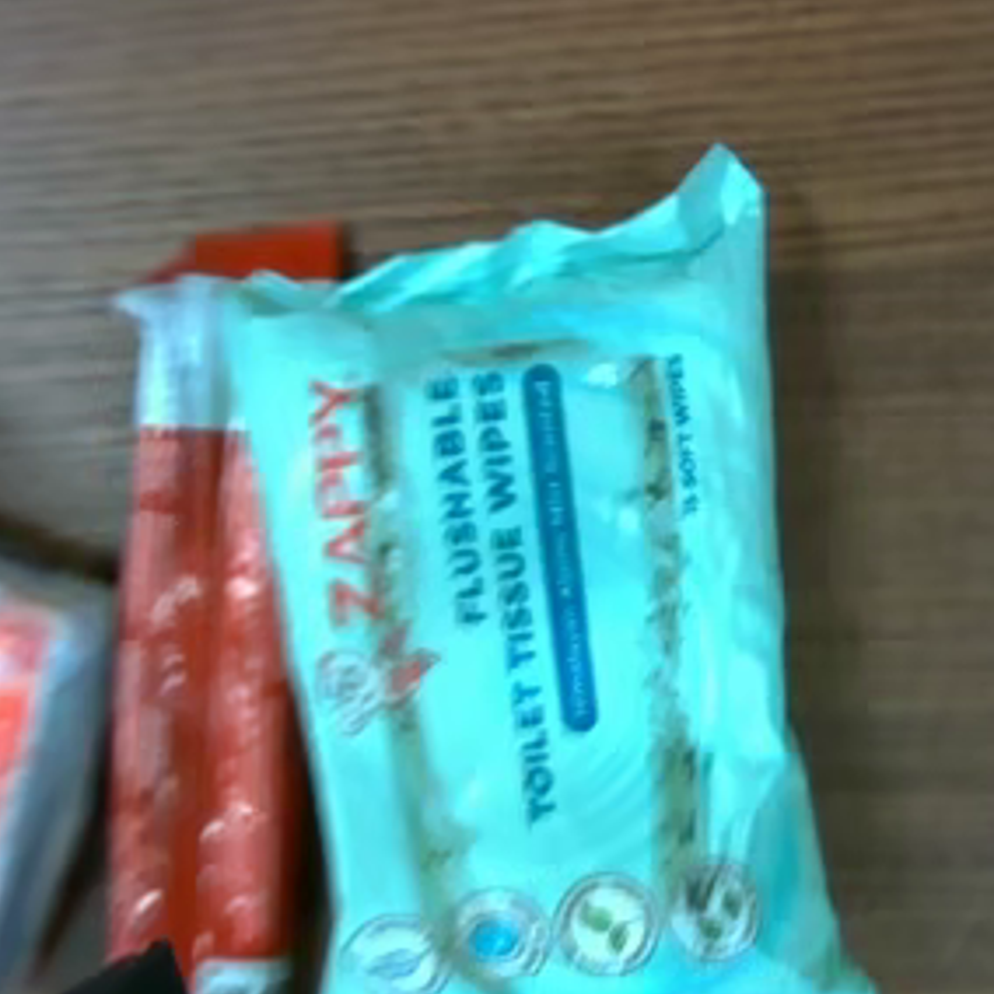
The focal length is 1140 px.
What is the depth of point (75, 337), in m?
0.183
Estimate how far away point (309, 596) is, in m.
0.148
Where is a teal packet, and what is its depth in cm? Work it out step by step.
Position in the image: (509, 390)
Endpoints: (292, 662), (777, 595)
Size in the image = sqrt((777 - 292)**2 + (662 - 595)**2) = 490 px
Actual size ~ 6.6 cm
Distance from the camera = focal length * actual size / size in the image = 1140 * 6.6 / 490 = 15.4 cm
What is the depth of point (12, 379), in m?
0.184
